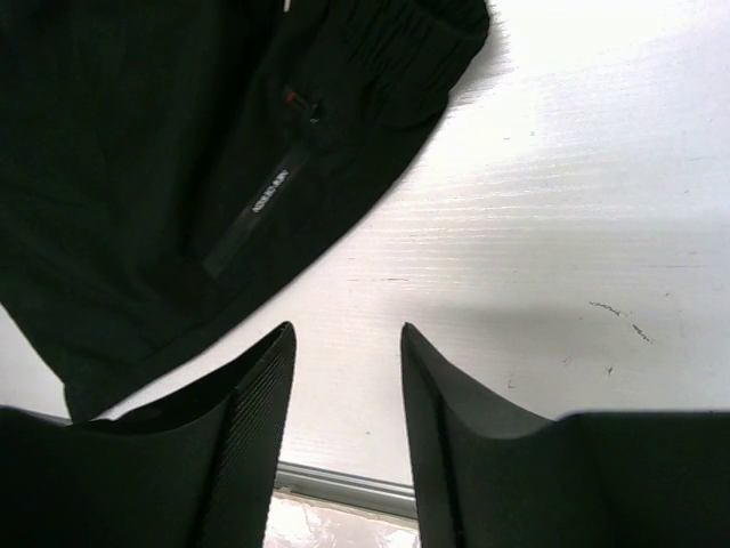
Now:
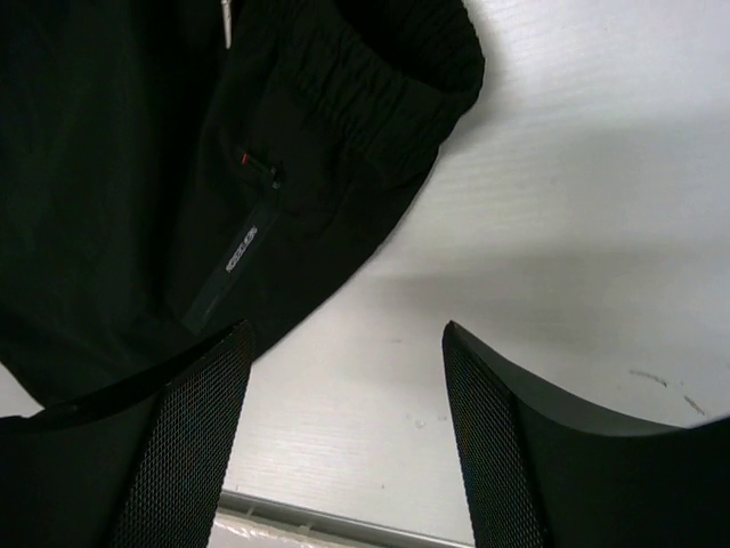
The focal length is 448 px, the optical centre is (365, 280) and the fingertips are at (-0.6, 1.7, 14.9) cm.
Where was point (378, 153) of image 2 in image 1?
[403, 90]
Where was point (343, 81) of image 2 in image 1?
[384, 24]
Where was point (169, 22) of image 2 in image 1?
out of view
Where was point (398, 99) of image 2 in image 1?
[425, 38]
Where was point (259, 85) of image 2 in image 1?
[310, 37]
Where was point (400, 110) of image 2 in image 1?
[425, 48]
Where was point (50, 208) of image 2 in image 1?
[99, 148]
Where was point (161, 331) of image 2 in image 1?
[181, 271]
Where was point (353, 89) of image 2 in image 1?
[390, 31]
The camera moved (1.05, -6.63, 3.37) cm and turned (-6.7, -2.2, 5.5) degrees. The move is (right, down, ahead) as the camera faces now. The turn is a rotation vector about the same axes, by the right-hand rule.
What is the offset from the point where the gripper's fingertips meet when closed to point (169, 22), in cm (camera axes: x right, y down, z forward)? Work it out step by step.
In image 1: out of view, so can't triangulate
Estimated depth ≈ 19.3 cm
Right of the camera ≈ -8.6 cm
Down from the camera ≈ -11.3 cm
From the fingertips = (right, down, depth) − fingertips = (-8.6, -11.3, 19.3) − (-0.6, 1.7, 14.9) = (-8.0, -13.0, 4.4) cm
If I closed now, would that point be between the fingertips? no
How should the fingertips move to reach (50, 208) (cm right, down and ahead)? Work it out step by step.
In image 1: (99, 148)
Lens distortion: small
Without the rotation = (99, 148) rotated by (6.7, 2.2, -5.5) degrees = (98, 119)
Disparity in y = 119 − 208 = -89 px
Pixels from centre = 119 − 280 = -161 px
Depth = (focal length × move down − pixels from centre × move ahead) ÷ disparity = (448 × (-6.63) − (-161) × 3.37) ÷ (-89) = (-2970.24 − (-542.57)) ÷ (-89) = -2427.67 ÷ (-89) = 27.3 cm
Right of the camera ≈ -19.5 cm
Down from the camera ≈ -4.5 cm
From the fingertips = (right, down, depth) − fingertips = (-19.5, -4.5, 27.3) − (-0.6, 1.7, 14.9) = (-18.9, -6.2, 12.4) cm
If I closed now, would that point be between the fingertips? no
